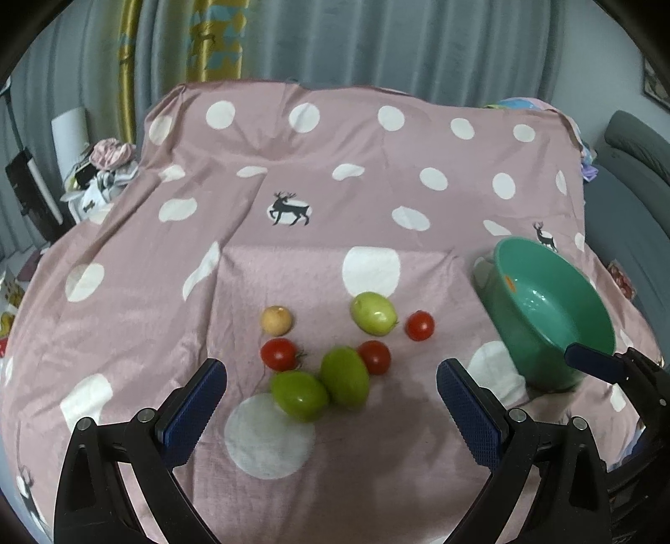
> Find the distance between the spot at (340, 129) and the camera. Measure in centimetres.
49.4
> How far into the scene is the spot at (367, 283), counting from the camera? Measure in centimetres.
27.7
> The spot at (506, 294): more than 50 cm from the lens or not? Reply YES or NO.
NO.
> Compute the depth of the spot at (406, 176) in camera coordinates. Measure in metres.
0.507
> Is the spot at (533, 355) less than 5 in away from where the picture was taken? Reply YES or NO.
NO.
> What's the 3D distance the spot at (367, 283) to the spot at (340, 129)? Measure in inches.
15.9
